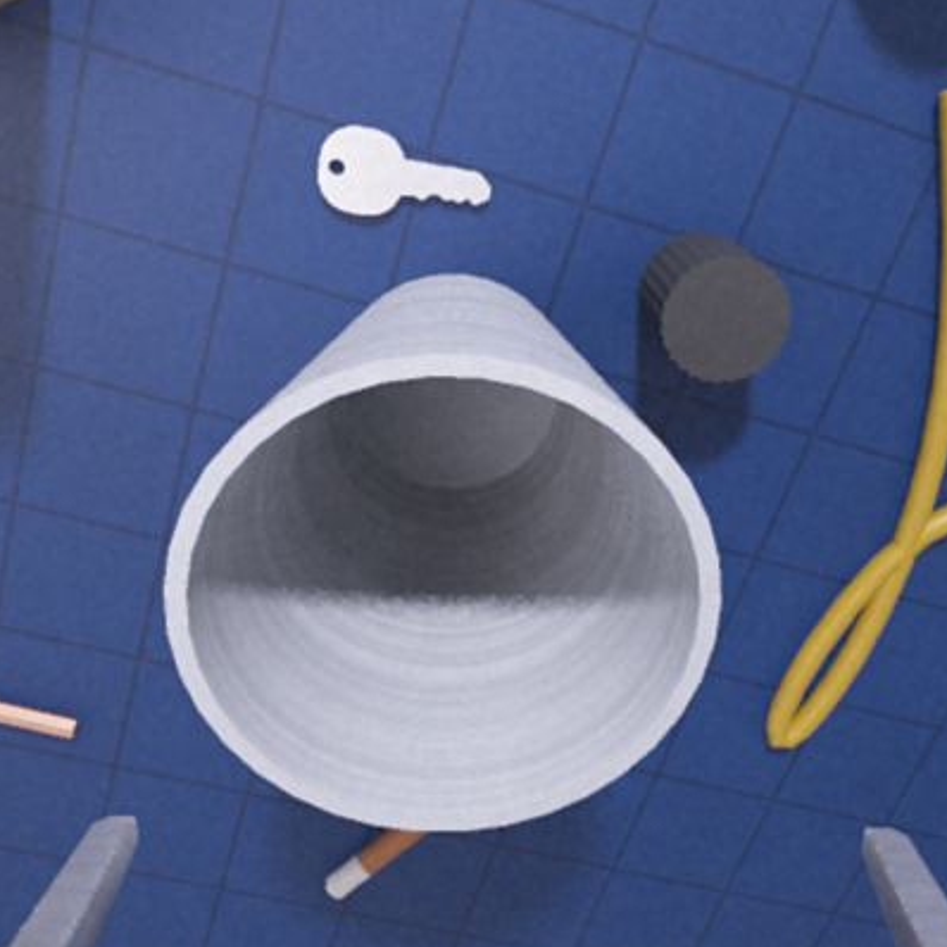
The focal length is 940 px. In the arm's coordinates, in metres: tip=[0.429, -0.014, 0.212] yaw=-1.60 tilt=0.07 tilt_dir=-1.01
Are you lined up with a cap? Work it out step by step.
Cap: pixel (715, 305)
Spot straight below the gripper: (479, 400)
Offset right in the picture ≈ 0.050 m
Offset up in the picture ≈ 0.030 m
Picture right, in the arm's axes = (cos(yaw), sin(yaw)) = (cos(-1.60), sin(-1.60)) = (-0.029, -1.000)
Picture up, in the arm's axes = (-sin(yaw), cos(yaw)) = (1.000, -0.029)
Move = offset right · picture right + offset up · picture up = 0.050 · (-0.029, -1.000) + 0.030 · (1.000, -0.029) = (0.029, -0.051) m
Goal = tip + move = (0.429, -0.014) + (0.029, -0.051) = (0.458, -0.065) m
Distance to move = √(0.029² + (-0.051)²) = 0.059 m
Lined up (within 0.02 m)? 0.059 ≥ 0.02, so no
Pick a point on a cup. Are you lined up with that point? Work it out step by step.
Cup: pixel (443, 572)
Spot straight below the gripper: (479, 400)
Offset right in the picture ≈ -0.008 m
Offset up in the picture ≈ -0.027 m
Picture right, in the arm's axes = (cos(yaw), sin(yaw)) = (cos(-1.60), sin(-1.60)) = (-0.029, -1.000)
Picture up, in the arm's axes = (-sin(yaw), cos(yaw)) = (1.000, -0.029)
Move = offset right · picture right + offset up · picture up = -0.008 · (-0.029, -1.000) + (-0.027) · (1.000, -0.029) = (-0.027, 0.009) m
Goal = tip + move = (0.429, -0.014) + (-0.027, 0.009) = (0.402, -0.005) m
Distance to move = √((-0.027)² + 0.009²) = 0.028 m
Lined up (within 0.02 m)? 0.028 ≥ 0.02, so no
